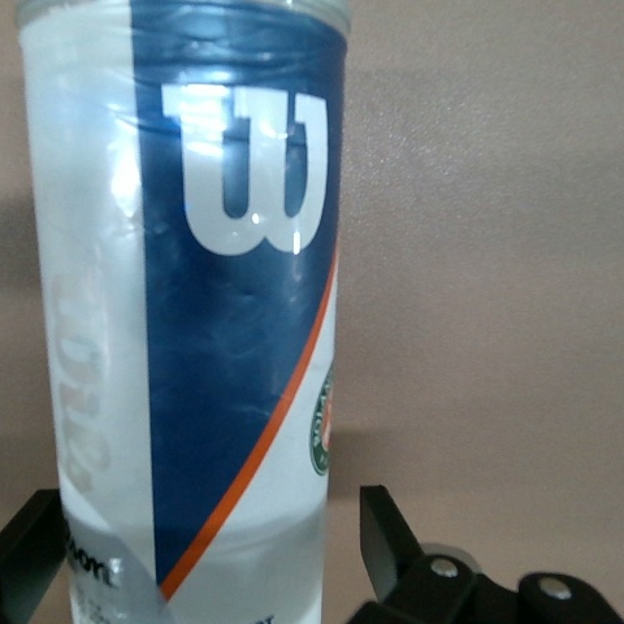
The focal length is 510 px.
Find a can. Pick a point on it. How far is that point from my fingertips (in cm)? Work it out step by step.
Where the fingertips would meet: pixel (213, 497), depth: about 16.4 cm
Can: pixel (183, 117), depth: about 9.4 cm
Forward = object depth - fingertip depth = 9.4 - 16.4 = -7.0 cm
Right of the fingertips: about -0.1 cm
Down from the fingertips: about -9.7 cm
Distance = sqrt(forward^2 + right^2 + down^2) = sqrt((-7.0)^2 + (-0.1)^2 + (-9.7)^2) = 12.0 cm
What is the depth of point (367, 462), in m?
0.18
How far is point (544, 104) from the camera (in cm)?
15.2
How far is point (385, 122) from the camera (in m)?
0.15
